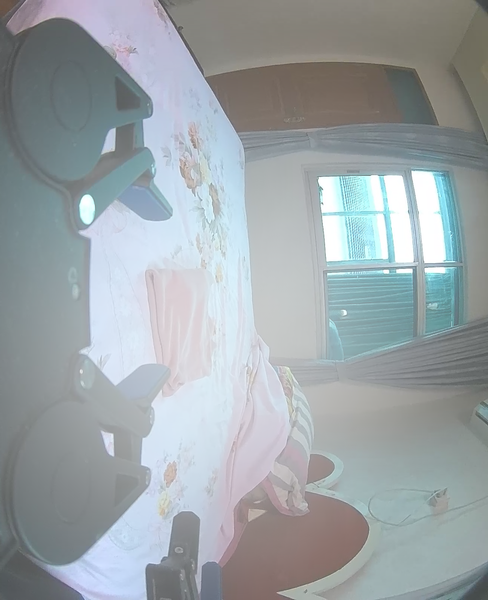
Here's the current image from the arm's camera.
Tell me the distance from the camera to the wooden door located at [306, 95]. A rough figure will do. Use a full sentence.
In camera coordinates, the wooden door located at [306, 95] has a depth of 6 feet.
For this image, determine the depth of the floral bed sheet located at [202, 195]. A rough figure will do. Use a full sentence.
The distance between the lens and the floral bed sheet located at [202, 195] is 3 feet.
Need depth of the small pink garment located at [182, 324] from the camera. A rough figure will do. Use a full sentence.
Relative to the camera, the small pink garment located at [182, 324] sits at a depth of 2 feet.
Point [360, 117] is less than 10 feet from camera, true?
yes
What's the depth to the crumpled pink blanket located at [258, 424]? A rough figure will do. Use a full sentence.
The crumpled pink blanket located at [258, 424] lies at roughly 3 feet from the camera.
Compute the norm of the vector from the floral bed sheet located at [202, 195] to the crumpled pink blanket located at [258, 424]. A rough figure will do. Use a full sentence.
The estimated distance from the crumpled pink blanket located at [258, 424] to the floral bed sheet located at [202, 195] is 3 feet.
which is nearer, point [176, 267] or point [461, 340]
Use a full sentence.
Out of point [176, 267] and point [461, 340], closest to the camera is point [176, 267].
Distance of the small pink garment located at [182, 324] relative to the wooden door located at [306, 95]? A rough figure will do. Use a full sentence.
A string stretched from the wooden door located at [306, 95] to the small pink garment located at [182, 324] would measure 8 feet.
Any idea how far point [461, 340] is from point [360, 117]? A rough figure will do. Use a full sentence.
The vector from point [461, 340] to point [360, 117] has a length of 7 feet.
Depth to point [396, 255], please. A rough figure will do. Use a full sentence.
In this image, the depth of point [396, 255] is roughly 7 feet.
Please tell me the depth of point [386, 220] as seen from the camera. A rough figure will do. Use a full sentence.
From the viewpoint of this photo, point [386, 220] is 7 feet away.
